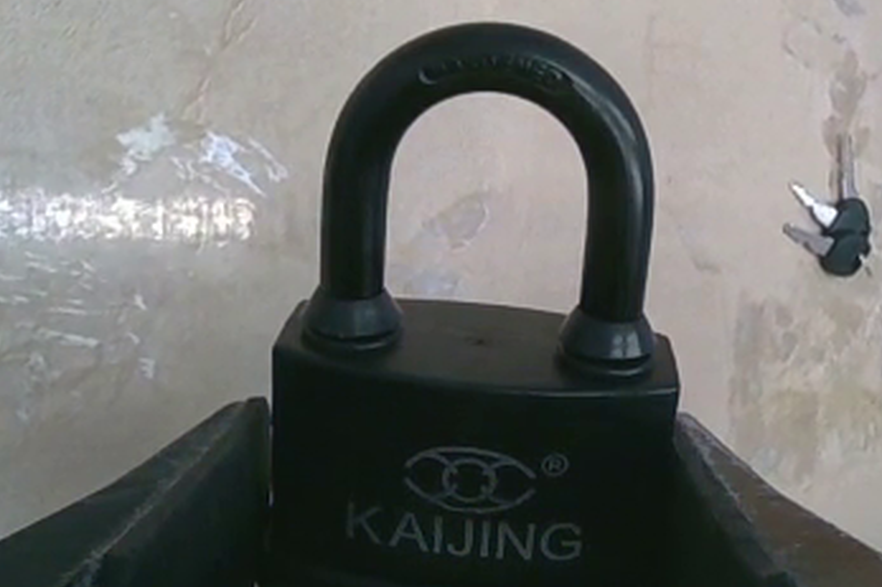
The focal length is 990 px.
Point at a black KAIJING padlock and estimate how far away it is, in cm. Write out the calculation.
Location: (474, 456)
Endpoints: (276, 347), (675, 368)
Apparent size = √((675 − 276)² + (368 − 347)²) = 400 px
Real size ≈ 5.1 cm
Depth = focal length × real size ÷ apparent size = 990 × 5.1 ÷ 400 = 12.6 cm
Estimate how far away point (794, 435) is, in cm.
44.4
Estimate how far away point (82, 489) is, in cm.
22.8
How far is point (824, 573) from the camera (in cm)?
8.7
